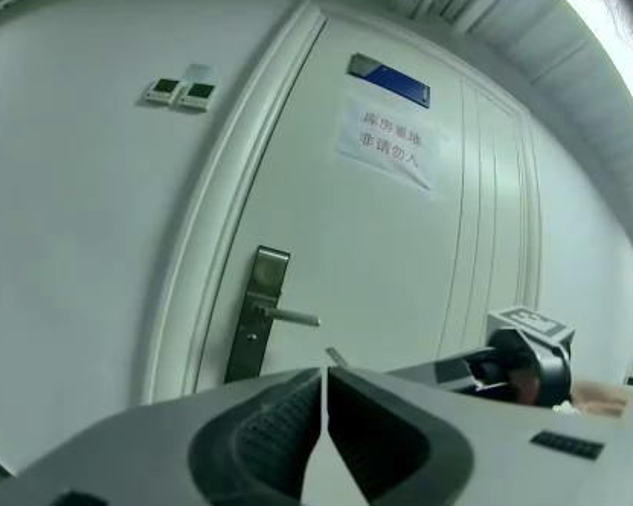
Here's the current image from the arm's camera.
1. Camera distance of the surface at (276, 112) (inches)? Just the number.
20.5
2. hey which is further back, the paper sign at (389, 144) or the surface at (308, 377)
paper sign at (389, 144)
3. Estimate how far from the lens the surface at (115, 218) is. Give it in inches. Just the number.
16.6
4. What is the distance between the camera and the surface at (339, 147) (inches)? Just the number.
21.1
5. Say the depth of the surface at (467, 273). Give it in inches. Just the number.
22.3
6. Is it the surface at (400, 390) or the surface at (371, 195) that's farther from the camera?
surface at (371, 195)
